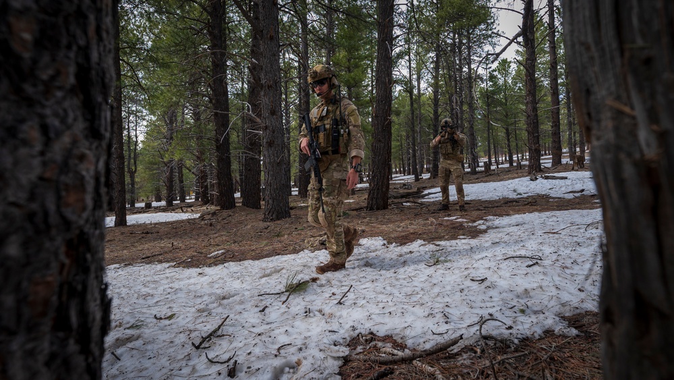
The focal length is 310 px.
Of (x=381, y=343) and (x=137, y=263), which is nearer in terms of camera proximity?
(x=381, y=343)

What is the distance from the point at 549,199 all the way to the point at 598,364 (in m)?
7.80

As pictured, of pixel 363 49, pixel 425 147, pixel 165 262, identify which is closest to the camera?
pixel 165 262

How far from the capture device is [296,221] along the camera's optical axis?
7.29 meters

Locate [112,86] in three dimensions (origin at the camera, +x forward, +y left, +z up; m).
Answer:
(0.93, 0.68, 0.31)

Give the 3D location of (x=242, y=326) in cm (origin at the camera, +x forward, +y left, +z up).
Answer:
(228, 70, -101)

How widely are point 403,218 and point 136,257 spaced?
521 cm

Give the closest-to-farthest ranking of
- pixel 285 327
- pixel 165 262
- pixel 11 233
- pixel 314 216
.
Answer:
pixel 11 233 < pixel 285 327 < pixel 314 216 < pixel 165 262

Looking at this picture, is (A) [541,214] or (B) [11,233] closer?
(B) [11,233]

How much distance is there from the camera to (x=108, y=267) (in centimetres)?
438

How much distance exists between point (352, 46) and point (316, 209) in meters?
10.4

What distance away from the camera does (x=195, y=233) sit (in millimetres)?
7254

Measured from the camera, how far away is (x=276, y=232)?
6.39 metres

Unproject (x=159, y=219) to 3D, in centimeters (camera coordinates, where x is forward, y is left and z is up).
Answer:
(1139, 655, -107)

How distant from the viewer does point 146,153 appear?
21391 mm

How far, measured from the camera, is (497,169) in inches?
864

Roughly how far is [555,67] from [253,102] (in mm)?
13268

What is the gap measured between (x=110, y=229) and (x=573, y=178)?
14.5 meters

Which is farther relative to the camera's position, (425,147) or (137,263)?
(425,147)

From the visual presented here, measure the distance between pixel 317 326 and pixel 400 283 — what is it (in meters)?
1.05

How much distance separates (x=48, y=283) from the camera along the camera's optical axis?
2.34 ft

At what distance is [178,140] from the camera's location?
1090 cm

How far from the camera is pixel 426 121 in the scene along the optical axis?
118 ft
